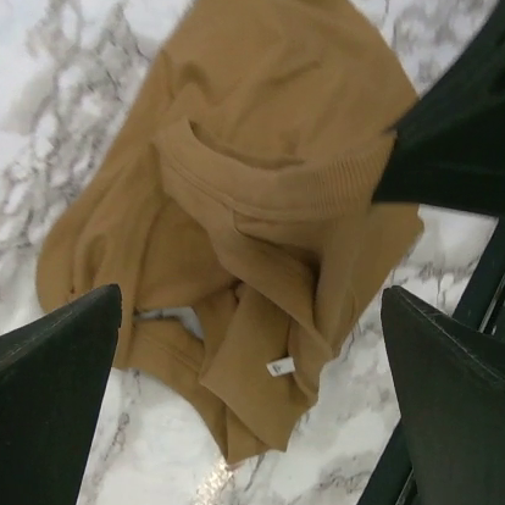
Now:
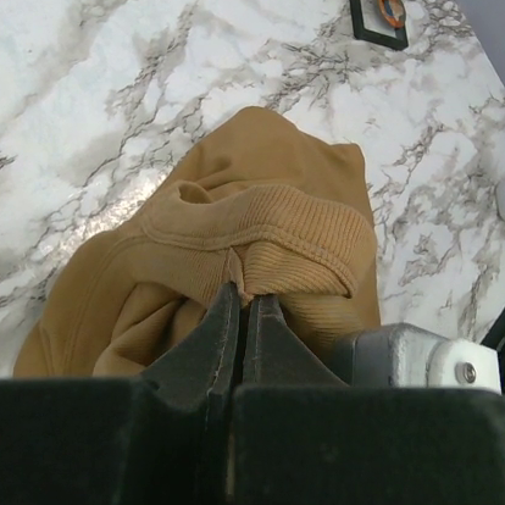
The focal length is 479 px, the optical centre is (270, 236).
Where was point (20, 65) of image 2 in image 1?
out of view
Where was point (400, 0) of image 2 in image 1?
out of view
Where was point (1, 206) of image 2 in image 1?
out of view
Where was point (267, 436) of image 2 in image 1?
on the gripper
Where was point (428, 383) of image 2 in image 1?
moved
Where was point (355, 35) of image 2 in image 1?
out of view
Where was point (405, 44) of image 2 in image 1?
out of view
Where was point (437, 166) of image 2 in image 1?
out of view
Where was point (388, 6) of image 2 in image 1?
out of view
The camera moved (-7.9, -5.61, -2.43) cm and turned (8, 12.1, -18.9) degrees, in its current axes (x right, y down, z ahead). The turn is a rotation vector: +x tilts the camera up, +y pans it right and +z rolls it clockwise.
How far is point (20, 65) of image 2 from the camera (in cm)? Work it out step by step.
In image 1: out of view, so can't triangulate
Estimated depth ≈ 32.1 cm
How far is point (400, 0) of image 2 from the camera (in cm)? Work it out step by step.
In image 1: out of view, so can't triangulate
Estimated depth ≈ 52.0 cm
